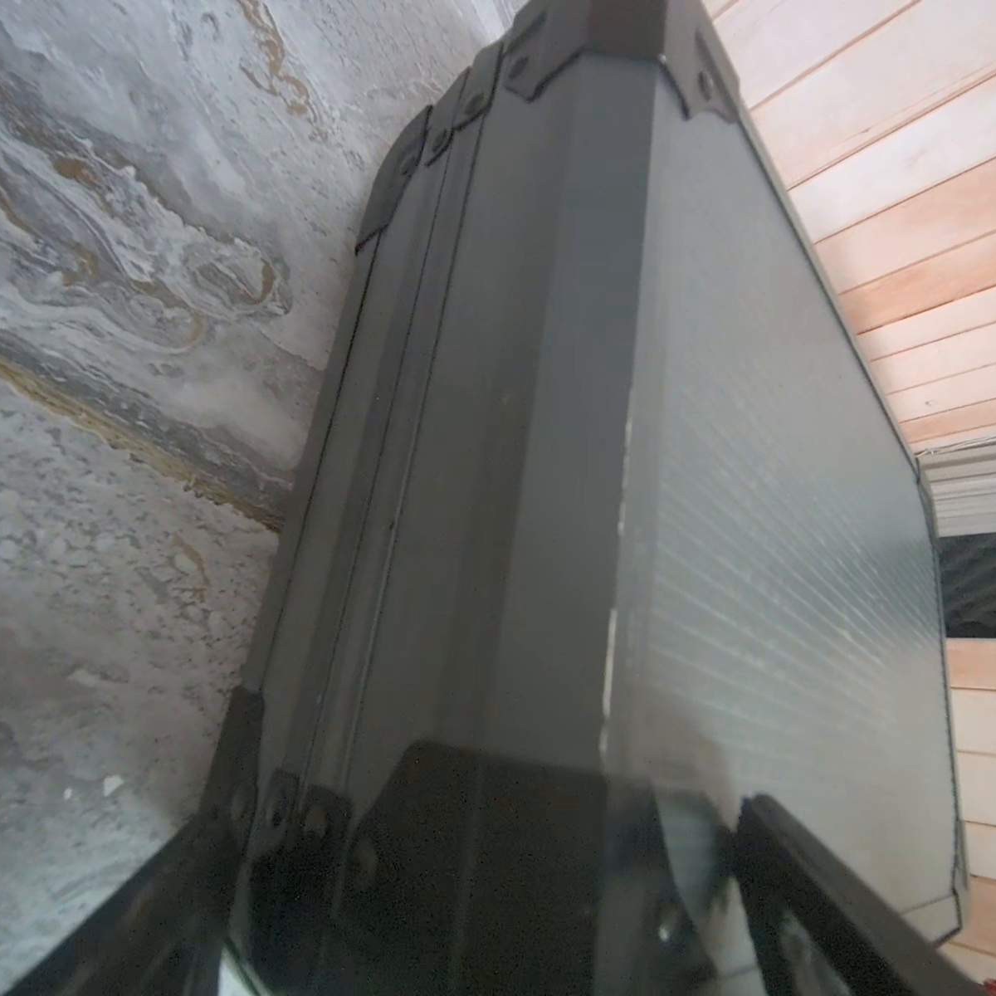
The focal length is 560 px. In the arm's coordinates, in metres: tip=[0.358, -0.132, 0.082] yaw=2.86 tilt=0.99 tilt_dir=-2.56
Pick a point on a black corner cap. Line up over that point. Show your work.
Black corner cap: at (477, 864)
Going straight down, the gripper lands at: (486, 826)
Error right in the picture ≈ -0.020 m
Error up in the picture ≈ 0.005 m (measured parallel to the ground, though from here the point appears below the landing spot)
Picture right, in the arm's axes = (cos(yaw), sin(yaw)) = (cos(2.86), sin(2.86)) = (-0.961, 0.278)
Picture up, in the arm's axes = (-sin(yaw), cos(yaw)) = (-0.278, -0.961)
Move = error right * picture right + error up * picture up = -0.020 * (-0.961, 0.278) + 0.005 * (-0.278, -0.961) = (0.018, -0.010) m
Target = tip + move = (0.358, -0.132) + (0.018, -0.010) = (0.376, -0.142) m
Length of the move = sqrt(0.018^2 + (-0.010)^2) = 0.021 m
Lined up before moving (within 0.02 m)? 0.021 >= 0.02, so no
